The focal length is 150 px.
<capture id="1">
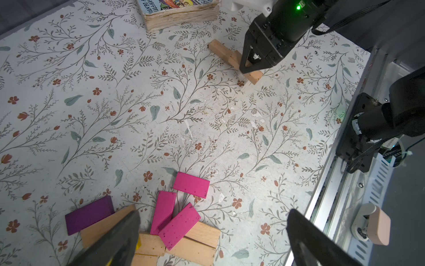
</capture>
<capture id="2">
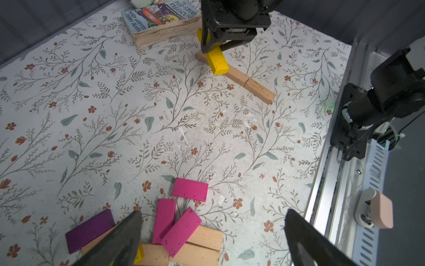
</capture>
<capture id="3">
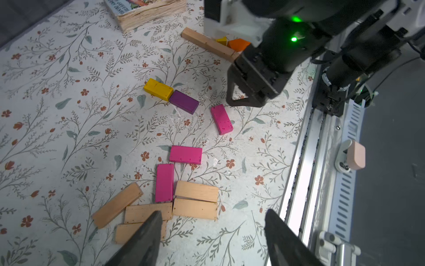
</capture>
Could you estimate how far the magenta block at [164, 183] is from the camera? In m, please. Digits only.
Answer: 0.260
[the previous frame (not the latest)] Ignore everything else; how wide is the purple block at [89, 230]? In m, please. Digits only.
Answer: 0.029
